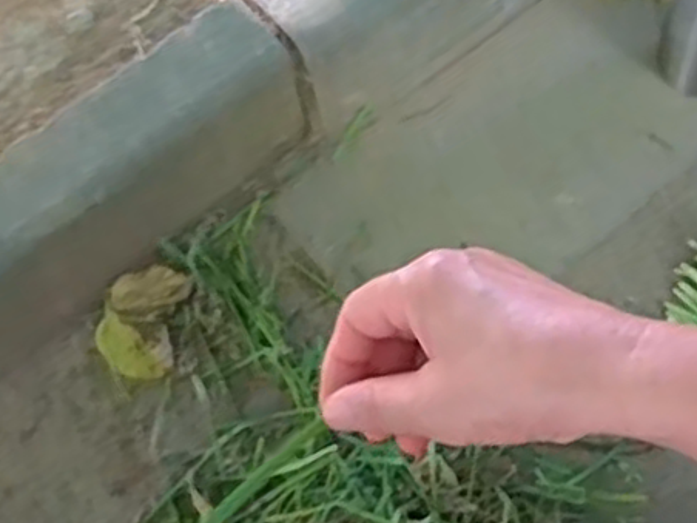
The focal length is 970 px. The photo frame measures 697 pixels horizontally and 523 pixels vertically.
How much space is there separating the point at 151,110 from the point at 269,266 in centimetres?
17.7

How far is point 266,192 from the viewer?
3.046 ft

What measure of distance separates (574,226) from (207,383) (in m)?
0.353

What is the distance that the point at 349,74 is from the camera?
87.4 centimetres

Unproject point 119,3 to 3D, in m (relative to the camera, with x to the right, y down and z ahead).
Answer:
(-0.213, -0.241, 0.909)

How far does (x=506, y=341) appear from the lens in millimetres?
341

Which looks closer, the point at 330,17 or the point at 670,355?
the point at 670,355

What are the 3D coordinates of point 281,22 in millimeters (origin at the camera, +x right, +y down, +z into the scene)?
(-58, -207, 832)

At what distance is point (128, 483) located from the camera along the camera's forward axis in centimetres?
82.6

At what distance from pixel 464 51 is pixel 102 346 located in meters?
0.462

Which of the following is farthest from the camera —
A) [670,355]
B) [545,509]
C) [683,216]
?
[683,216]

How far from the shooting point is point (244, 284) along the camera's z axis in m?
0.878

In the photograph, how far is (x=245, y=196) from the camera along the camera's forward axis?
0.921 m

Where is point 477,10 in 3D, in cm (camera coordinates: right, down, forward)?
(12.8, -25.0, 93.8)

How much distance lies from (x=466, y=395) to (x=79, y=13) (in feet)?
2.281

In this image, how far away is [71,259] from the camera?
2.667ft

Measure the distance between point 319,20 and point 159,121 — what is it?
0.531 feet

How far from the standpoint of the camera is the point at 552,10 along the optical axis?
3.294 ft

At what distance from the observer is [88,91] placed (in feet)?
2.750

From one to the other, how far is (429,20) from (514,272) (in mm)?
572

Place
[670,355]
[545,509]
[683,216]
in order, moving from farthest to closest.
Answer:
[683,216], [545,509], [670,355]

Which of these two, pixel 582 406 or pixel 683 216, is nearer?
pixel 582 406
